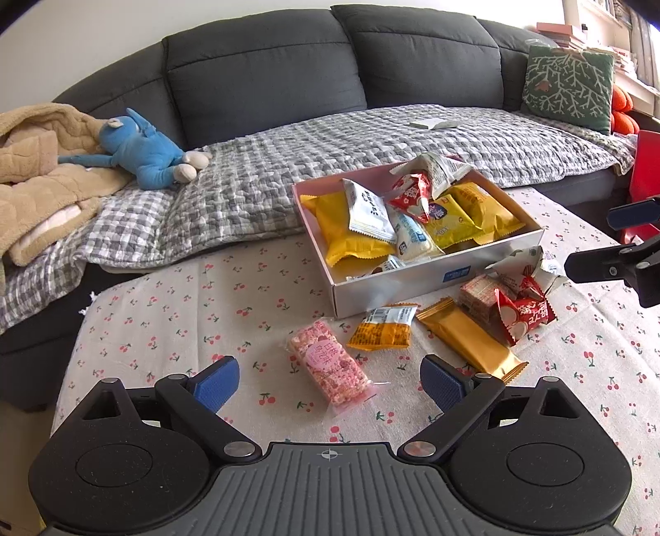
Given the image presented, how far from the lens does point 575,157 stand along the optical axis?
506 millimetres

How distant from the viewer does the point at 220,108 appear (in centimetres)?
71.5

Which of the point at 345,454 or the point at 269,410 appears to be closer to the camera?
the point at 345,454

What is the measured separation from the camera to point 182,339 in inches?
11.53

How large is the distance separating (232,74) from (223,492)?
3.101 feet

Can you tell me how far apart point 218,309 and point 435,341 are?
0.226 meters

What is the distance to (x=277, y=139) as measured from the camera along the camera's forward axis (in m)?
0.658

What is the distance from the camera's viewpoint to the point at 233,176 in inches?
18.79

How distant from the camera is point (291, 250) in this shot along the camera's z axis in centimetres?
39.3

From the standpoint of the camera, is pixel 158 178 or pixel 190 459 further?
pixel 158 178

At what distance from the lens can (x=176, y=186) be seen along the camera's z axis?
1.908 ft

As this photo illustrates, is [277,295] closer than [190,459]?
No

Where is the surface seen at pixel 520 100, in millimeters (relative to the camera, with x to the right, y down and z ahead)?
(736, -717, 871)

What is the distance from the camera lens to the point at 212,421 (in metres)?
0.071

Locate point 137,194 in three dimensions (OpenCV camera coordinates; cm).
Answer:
(-40.7, -19.1, 53.6)

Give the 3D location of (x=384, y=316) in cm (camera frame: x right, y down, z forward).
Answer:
(4.5, 2.7, 26.0)

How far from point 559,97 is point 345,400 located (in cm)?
120.0

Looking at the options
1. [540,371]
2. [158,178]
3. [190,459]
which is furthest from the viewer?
[158,178]

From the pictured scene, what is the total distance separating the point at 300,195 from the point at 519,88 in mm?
1122

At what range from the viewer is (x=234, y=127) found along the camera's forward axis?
74.4cm

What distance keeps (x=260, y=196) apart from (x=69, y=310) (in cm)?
37.1

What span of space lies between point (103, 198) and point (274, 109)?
508 mm

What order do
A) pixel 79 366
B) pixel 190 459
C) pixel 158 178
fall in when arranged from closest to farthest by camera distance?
pixel 190 459 < pixel 79 366 < pixel 158 178
